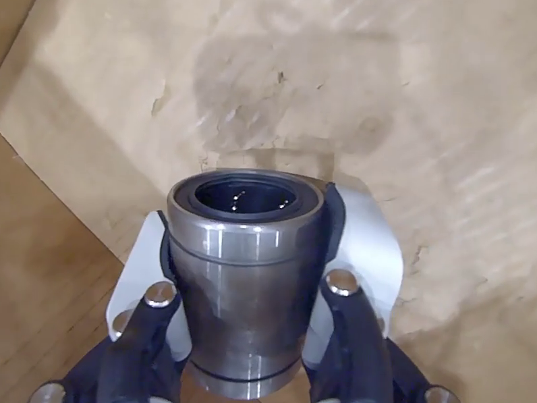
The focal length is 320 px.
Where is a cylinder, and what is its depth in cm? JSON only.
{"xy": [246, 233], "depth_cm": 8.5}
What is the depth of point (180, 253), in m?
0.10
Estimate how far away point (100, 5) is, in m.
0.12
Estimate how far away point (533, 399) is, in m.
0.14
